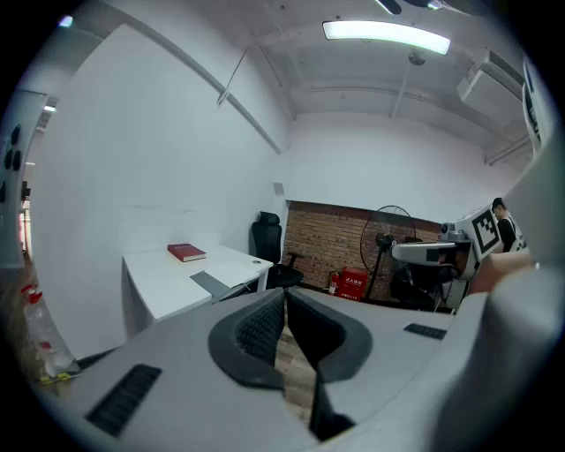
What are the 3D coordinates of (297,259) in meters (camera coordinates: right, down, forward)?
(0.235, 0.565, 2.138)

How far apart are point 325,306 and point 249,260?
916 mm

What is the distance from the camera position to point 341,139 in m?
1.76

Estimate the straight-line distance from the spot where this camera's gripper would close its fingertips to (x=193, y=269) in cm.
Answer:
71.4

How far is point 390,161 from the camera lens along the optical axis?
151.9 cm

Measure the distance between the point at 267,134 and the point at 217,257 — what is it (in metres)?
1.50

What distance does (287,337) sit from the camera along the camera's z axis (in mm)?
1024

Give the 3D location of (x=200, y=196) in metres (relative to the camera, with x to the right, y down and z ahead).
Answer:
(-0.637, -0.222, 0.929)

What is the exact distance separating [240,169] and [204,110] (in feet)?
2.08

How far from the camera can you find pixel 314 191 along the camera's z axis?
6.225 ft

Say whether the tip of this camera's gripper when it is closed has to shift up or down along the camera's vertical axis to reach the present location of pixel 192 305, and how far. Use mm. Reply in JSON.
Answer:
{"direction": "down", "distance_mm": 226}

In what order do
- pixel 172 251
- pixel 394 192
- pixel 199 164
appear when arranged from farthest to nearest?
pixel 394 192 > pixel 199 164 > pixel 172 251

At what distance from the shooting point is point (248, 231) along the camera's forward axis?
1590 millimetres

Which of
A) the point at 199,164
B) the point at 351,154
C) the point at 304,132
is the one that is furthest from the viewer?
the point at 304,132

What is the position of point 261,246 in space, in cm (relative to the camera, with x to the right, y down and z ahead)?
(-26.1, 27.3, 162.4)

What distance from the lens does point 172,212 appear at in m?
0.74

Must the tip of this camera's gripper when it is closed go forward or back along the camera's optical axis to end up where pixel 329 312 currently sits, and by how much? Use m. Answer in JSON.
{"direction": "back", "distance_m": 0.042}

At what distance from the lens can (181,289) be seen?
1.397 feet

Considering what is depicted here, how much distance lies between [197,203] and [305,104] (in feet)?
7.54

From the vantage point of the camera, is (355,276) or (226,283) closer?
(226,283)

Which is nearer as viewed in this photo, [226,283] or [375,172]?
[226,283]

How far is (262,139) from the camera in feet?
4.88

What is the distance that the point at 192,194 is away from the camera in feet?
2.81

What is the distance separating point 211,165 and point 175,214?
483mm

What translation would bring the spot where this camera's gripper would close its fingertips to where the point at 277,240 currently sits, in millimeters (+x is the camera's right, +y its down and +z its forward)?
(-80, 168, 1737)

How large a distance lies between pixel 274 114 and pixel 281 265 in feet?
6.87

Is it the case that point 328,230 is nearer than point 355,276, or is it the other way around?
point 355,276
